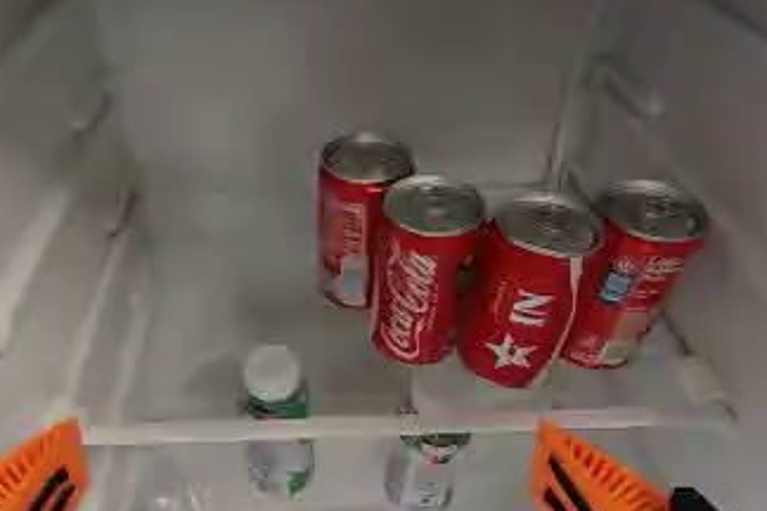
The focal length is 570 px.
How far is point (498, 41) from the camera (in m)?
0.44
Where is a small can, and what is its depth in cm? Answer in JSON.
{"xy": [652, 221], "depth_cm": 28.7}
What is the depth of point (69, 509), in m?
0.17
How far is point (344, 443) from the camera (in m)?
0.50
